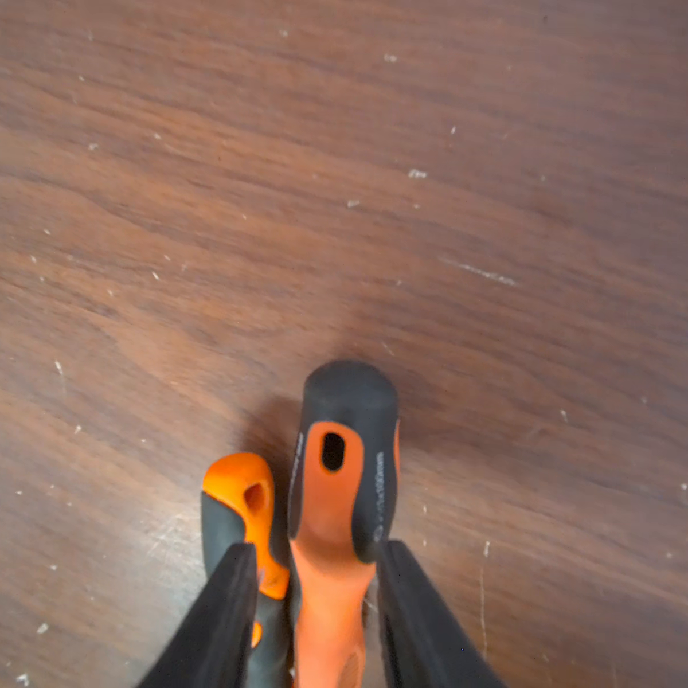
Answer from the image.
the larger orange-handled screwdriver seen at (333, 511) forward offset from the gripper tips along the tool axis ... 1.0 centimeters
